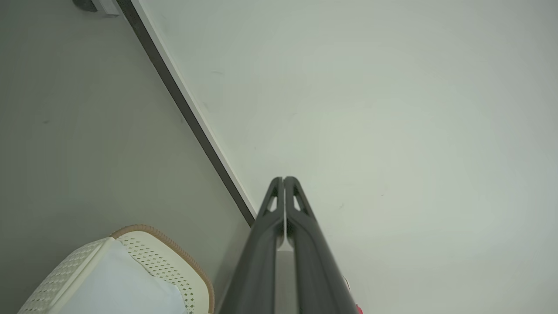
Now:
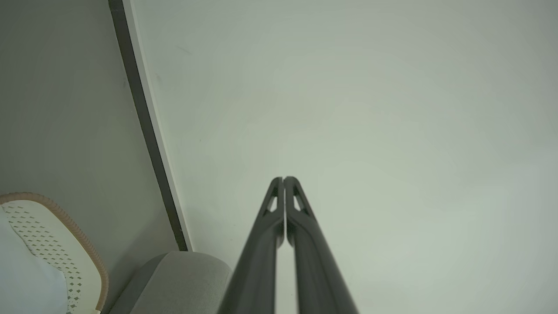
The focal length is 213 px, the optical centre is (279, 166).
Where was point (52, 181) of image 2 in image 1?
[150, 214]
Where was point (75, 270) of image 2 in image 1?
[185, 282]
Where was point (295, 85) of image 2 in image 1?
[329, 61]
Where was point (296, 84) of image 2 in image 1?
[329, 61]
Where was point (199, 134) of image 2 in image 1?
[253, 142]
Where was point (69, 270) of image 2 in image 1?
[181, 283]
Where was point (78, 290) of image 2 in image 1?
[192, 299]
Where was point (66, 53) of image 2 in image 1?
[131, 109]
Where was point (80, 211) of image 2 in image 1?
[177, 233]
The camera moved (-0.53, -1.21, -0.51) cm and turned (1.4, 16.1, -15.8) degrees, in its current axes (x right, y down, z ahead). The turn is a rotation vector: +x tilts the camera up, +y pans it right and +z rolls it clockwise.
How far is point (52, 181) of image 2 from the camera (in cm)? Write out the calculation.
In image 1: (150, 214)
Lens distortion: too large to triangulate
Estimated depth ≈ 43.8 cm
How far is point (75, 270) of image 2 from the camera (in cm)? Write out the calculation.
In image 1: (185, 282)
Lens distortion: too large to triangulate
Estimated depth ≈ 39.8 cm
